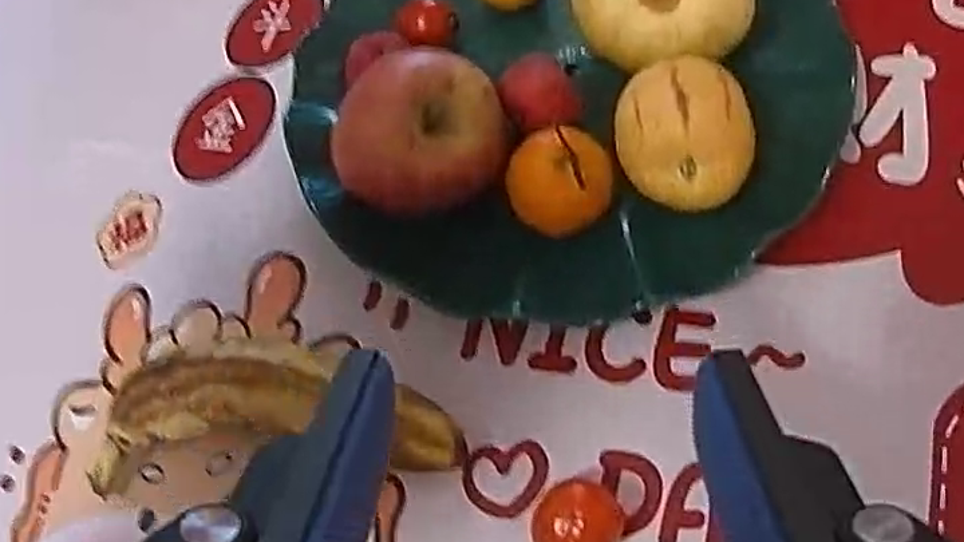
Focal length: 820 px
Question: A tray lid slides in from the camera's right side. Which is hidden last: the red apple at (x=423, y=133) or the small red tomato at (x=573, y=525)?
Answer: The red apple

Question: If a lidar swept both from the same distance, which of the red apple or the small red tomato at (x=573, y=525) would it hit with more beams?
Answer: The red apple

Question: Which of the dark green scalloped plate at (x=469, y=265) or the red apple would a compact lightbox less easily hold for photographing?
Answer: The dark green scalloped plate

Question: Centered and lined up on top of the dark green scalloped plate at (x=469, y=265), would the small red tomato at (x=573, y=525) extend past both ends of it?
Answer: No

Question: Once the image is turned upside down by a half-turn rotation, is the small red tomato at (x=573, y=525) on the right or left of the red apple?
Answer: Left

